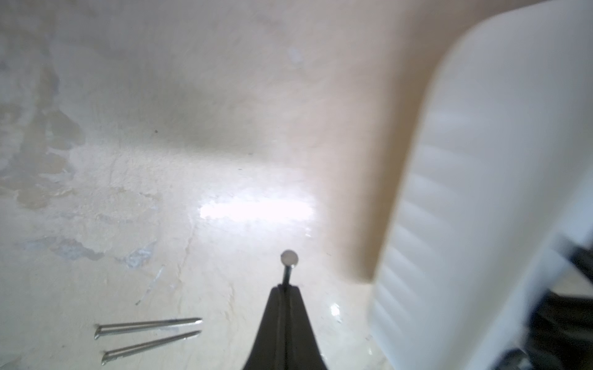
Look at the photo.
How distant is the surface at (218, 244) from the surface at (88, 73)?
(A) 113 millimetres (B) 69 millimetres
A
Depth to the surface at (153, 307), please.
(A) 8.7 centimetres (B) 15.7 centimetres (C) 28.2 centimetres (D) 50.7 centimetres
B
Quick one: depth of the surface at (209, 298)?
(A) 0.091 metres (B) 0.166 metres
B
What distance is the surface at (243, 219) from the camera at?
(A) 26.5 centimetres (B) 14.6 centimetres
B
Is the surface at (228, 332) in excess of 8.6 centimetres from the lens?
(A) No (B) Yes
B
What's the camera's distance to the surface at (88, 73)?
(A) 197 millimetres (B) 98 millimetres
B
